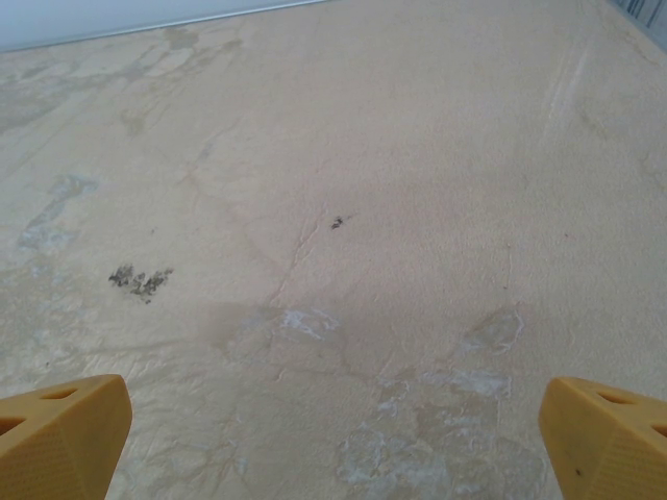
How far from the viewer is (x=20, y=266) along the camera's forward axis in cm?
21.1

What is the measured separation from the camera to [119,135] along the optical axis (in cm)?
26.9

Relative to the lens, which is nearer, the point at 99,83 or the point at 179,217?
the point at 179,217

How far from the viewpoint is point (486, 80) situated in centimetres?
26.0

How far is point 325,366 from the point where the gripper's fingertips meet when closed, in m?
0.070

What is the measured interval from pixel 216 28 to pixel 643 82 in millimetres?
313

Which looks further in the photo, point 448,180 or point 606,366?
point 448,180

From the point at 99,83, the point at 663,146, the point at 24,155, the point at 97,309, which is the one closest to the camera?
the point at 97,309

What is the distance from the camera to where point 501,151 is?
0.222 m

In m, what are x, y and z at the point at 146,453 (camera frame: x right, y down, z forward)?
(-0.068, 0.076, 0.150)

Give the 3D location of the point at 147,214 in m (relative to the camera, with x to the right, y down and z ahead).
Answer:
(-0.100, -0.018, 0.223)

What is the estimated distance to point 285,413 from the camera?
15.3cm

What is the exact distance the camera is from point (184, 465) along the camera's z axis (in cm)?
14.6

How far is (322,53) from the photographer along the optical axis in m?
0.301

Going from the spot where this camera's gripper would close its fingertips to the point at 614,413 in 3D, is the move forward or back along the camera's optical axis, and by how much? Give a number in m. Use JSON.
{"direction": "back", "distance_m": 0.022}

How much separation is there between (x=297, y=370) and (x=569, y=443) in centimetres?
10.1

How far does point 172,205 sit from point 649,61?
30.2 cm

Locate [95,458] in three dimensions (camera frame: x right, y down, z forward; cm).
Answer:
(-4.8, 4.3, 8.3)

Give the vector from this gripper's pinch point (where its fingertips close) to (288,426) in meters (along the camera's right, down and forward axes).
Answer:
(-0.016, 0.032, 0.056)

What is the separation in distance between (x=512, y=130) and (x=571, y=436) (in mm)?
189

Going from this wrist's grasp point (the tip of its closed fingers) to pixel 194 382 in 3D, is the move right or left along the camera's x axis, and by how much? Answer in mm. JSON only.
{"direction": "left", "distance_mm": 55}

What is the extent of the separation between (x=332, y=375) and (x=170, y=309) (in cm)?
8.1

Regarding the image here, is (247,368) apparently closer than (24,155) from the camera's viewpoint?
Yes

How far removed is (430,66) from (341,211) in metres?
0.139

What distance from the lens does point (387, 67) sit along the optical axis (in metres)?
0.281

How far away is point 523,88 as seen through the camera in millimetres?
252

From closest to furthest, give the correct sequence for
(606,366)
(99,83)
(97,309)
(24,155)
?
(606,366)
(97,309)
(24,155)
(99,83)
